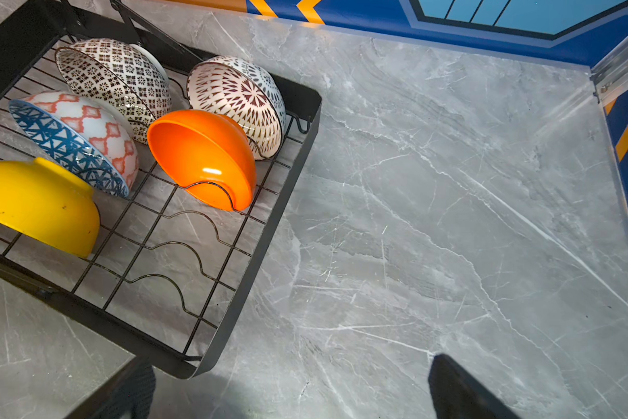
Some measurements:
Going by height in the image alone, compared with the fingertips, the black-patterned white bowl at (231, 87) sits higher.
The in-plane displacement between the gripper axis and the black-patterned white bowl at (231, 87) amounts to 6.5 centimeters left and 7.4 centimeters up.
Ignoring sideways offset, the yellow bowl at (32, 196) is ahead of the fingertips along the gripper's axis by 14.1 centimeters.
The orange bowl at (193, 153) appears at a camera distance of 28.8 centimeters.
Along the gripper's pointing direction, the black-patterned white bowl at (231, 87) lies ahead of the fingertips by 22.0 centimeters.
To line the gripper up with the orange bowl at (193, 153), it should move 11.2 centimeters left and 1.5 centimeters up.
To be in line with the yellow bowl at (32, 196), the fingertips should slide 22.0 centimeters left.
